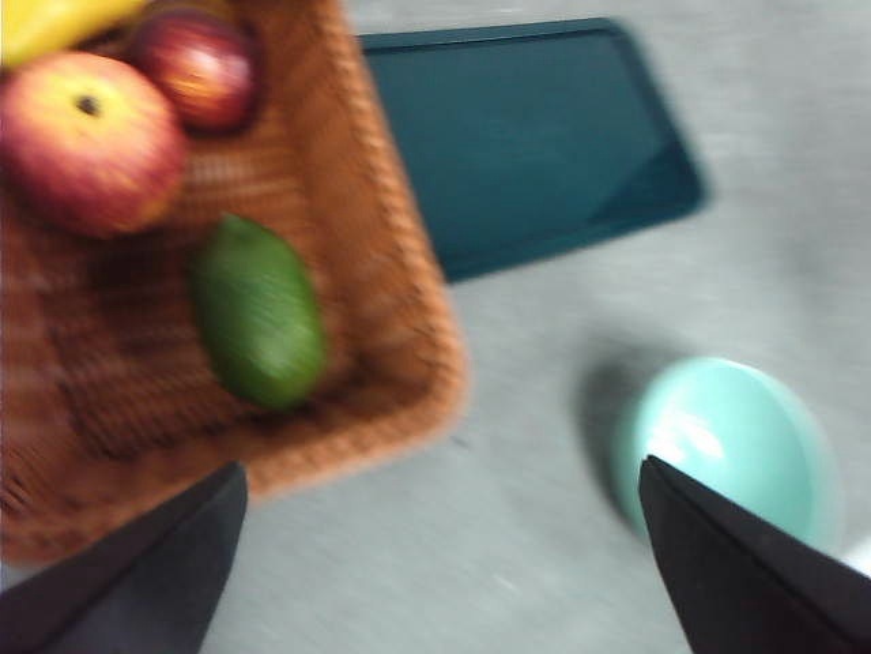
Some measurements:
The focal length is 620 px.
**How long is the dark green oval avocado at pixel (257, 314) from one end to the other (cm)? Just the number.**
8.9

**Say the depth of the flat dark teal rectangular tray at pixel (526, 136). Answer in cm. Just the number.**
41.0

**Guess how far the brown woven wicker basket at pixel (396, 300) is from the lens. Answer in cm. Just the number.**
29.6

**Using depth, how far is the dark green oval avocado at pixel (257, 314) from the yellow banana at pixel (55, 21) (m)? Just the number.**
0.160

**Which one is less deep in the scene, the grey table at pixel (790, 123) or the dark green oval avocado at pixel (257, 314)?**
dark green oval avocado

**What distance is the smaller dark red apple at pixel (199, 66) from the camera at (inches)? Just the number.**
10.8

